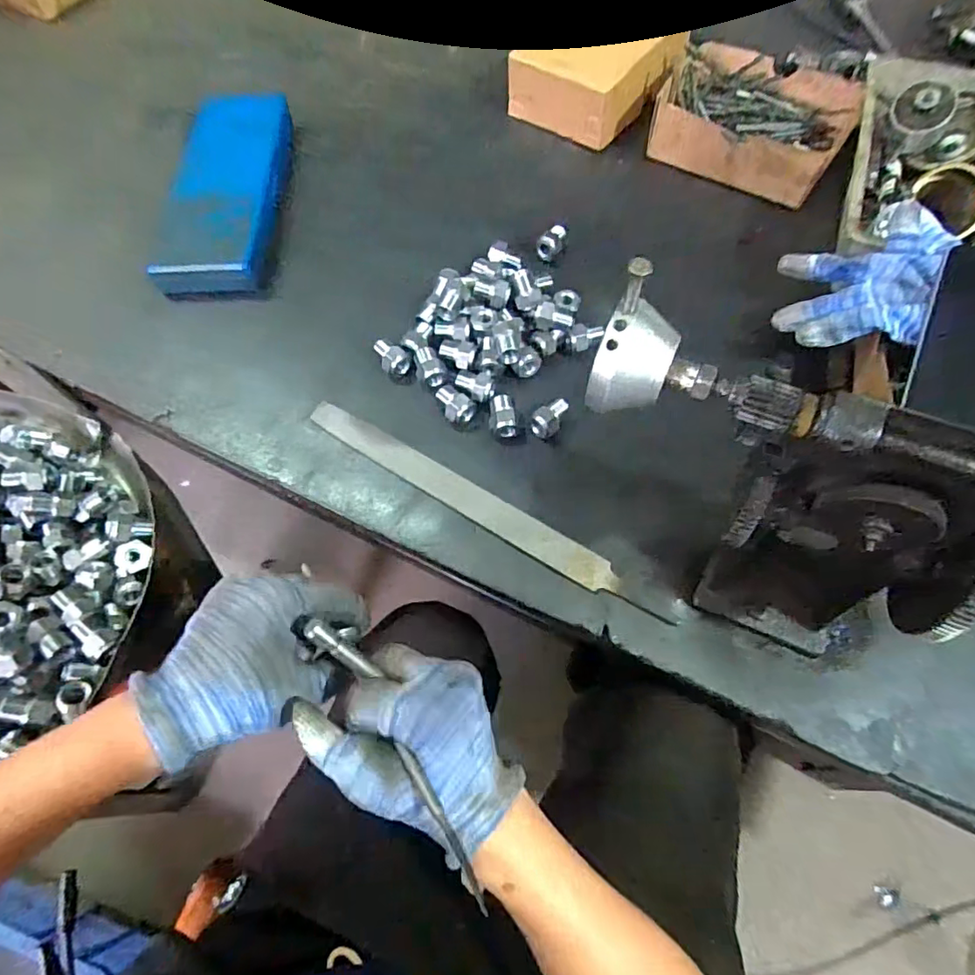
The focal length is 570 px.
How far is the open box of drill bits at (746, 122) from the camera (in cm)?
55.1
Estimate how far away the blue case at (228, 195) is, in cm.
53.7
